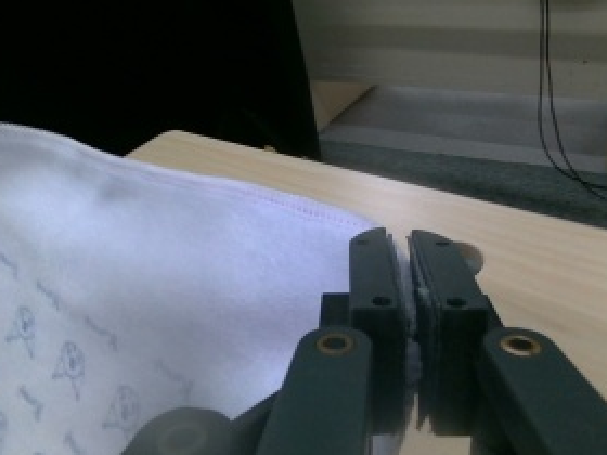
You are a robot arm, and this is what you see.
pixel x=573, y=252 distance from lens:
36 centimeters.
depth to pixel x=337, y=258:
11 centimeters.
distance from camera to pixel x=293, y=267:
12 centimeters.
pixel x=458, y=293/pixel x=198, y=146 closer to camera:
Pixel x=458, y=293.
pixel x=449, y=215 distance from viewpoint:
44 centimeters.
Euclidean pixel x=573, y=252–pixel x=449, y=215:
11 centimeters.
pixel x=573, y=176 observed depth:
142 centimeters.
